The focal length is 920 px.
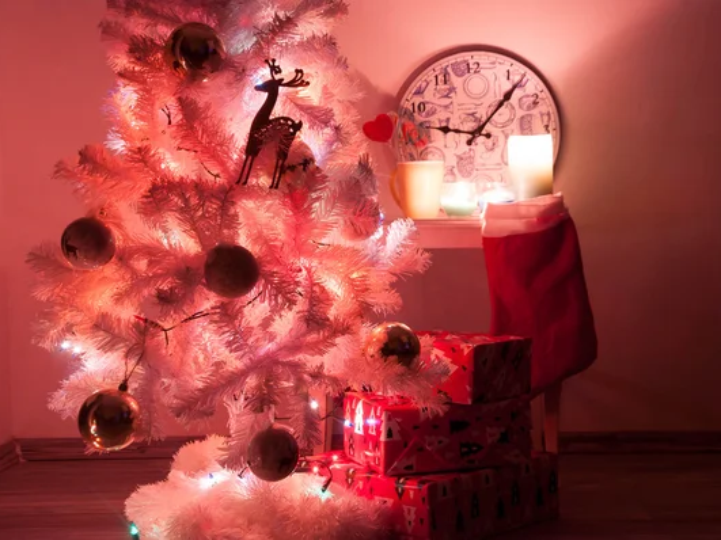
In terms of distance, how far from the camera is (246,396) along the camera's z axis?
5.87ft

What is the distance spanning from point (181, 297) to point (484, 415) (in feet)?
2.39

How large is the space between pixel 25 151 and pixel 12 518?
1.17m

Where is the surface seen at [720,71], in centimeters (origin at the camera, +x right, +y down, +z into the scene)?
(110, -61, 279)

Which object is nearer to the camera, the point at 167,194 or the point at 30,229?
the point at 167,194

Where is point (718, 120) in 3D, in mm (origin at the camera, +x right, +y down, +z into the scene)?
(1098, -460, 2808)

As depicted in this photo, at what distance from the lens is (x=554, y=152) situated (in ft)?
9.23

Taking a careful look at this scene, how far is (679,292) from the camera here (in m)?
2.84

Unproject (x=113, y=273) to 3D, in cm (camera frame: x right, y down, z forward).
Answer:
(-49, 1, 183)

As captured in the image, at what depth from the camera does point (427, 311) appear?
2894mm

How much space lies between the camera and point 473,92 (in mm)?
2838

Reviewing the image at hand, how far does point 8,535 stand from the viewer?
2089mm

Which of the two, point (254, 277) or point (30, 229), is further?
point (30, 229)

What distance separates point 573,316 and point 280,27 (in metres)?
1.12

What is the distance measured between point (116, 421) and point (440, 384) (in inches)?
27.4

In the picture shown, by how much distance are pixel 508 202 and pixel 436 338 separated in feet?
1.70

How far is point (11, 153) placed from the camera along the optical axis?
2.85 m

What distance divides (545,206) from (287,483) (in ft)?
3.31

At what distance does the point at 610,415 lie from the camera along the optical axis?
287 cm

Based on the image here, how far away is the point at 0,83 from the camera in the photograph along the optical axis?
9.34 feet

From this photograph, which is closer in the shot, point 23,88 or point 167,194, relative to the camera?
point 167,194
